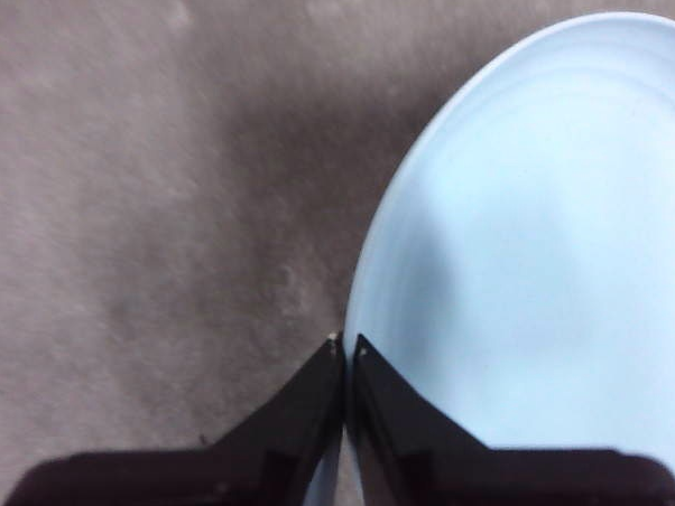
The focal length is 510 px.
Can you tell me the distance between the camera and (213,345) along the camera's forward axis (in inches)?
8.87

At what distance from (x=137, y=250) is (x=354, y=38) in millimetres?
147

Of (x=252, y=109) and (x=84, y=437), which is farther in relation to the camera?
(x=252, y=109)

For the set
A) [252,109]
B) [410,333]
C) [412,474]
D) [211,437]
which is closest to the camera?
[412,474]

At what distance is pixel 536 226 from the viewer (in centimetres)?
16.2

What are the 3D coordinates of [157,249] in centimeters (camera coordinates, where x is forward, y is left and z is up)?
(23.5, 8.2, 0.2)

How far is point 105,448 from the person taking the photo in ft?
0.715

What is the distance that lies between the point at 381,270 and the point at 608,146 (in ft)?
0.298

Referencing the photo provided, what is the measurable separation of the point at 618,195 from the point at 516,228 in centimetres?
4.2

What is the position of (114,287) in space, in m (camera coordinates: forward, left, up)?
(0.232, 0.100, -0.015)

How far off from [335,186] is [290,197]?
22 mm

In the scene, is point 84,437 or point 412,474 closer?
point 412,474

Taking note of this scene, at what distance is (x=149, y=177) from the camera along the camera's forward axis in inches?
9.54

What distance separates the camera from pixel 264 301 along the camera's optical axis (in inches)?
9.00

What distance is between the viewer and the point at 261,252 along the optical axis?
0.765ft

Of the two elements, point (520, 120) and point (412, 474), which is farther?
point (520, 120)

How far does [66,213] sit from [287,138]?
0.355 feet

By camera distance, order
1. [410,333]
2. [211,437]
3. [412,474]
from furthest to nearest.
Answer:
[211,437] > [410,333] > [412,474]

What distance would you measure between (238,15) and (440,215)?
17.5 cm

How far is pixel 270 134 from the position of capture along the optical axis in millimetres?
245

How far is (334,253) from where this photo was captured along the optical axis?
0.760ft

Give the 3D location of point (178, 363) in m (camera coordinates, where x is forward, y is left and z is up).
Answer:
(0.224, 0.069, -0.048)

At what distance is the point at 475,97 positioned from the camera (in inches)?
5.79
